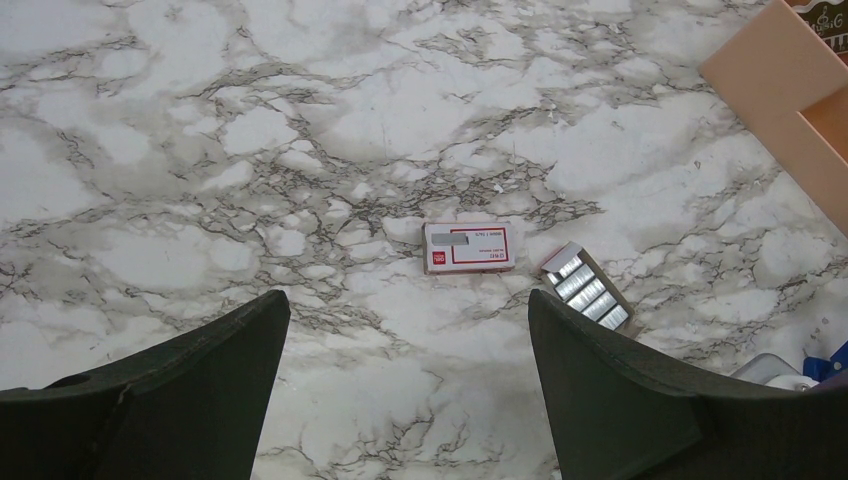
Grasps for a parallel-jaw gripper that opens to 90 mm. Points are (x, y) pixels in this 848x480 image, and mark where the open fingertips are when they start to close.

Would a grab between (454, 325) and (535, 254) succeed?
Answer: No

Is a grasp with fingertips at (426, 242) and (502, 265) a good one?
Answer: No

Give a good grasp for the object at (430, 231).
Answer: [[463, 214], [468, 287]]

